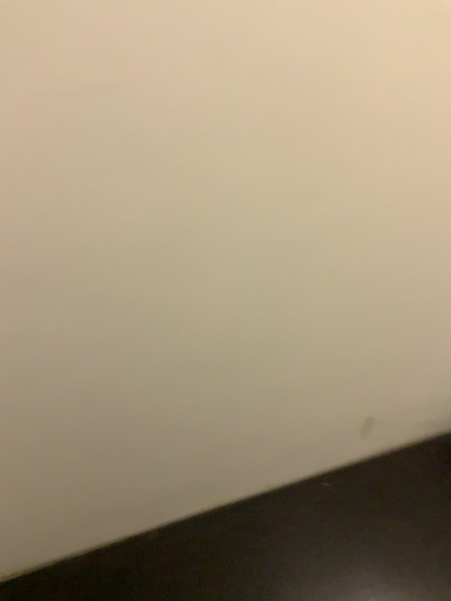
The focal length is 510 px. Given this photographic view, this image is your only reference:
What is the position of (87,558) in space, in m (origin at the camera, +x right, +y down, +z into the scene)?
(-0.32, 0.61, 1.16)

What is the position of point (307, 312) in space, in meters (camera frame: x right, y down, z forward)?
(0.14, 0.03, 0.85)

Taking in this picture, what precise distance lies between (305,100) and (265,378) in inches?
20.3

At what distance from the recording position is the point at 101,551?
3.85 ft

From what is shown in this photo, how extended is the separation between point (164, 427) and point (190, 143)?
56 centimetres

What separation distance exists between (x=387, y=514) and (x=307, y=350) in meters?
0.53

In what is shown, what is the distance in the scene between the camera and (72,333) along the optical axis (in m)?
0.73

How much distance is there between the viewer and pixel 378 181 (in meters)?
0.71

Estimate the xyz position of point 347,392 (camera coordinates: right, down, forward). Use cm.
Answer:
(26, 21, 106)

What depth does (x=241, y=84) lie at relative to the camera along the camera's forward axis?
0.56 metres

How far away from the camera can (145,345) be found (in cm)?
79

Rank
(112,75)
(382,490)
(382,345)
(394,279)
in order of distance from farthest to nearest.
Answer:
1. (382,490)
2. (382,345)
3. (394,279)
4. (112,75)

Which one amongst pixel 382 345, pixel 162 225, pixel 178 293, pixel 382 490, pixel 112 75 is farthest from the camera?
pixel 382 490

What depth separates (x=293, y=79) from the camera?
0.57m

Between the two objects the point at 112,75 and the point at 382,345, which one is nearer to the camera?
the point at 112,75

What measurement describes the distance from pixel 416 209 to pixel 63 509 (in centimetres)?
89

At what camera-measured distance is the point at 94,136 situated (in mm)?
550

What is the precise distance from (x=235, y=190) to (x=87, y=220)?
0.19 meters

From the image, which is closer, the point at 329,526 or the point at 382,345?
the point at 382,345

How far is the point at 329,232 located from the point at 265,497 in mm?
762

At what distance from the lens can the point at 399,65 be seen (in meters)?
0.60

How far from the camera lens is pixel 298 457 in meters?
1.19
